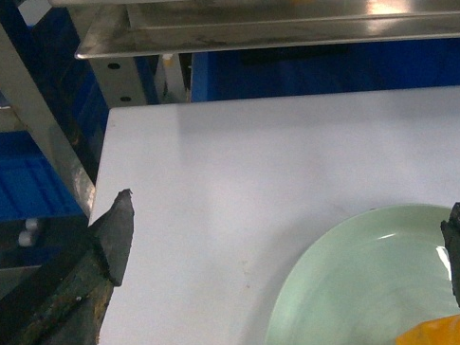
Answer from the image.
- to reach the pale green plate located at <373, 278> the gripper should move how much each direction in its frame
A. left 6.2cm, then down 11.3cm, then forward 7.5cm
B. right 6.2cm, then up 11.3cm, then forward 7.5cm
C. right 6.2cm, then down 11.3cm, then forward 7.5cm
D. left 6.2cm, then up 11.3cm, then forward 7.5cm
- C
